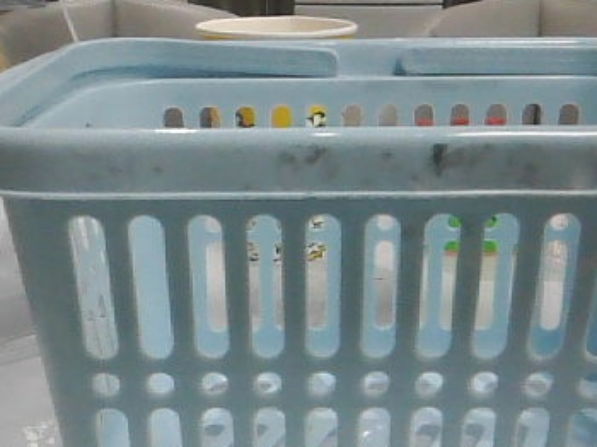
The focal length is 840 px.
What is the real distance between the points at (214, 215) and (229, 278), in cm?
2.3
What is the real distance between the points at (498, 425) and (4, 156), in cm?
18.8
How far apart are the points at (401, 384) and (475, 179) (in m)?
0.084
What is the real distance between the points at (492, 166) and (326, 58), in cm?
22.8
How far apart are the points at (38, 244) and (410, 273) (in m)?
0.123
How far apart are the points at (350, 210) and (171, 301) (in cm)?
6.7
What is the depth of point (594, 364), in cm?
29.2
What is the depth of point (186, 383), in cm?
29.5
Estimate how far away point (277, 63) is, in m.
0.442
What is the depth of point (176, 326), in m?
0.285
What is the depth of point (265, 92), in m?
0.444
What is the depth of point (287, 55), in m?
0.440
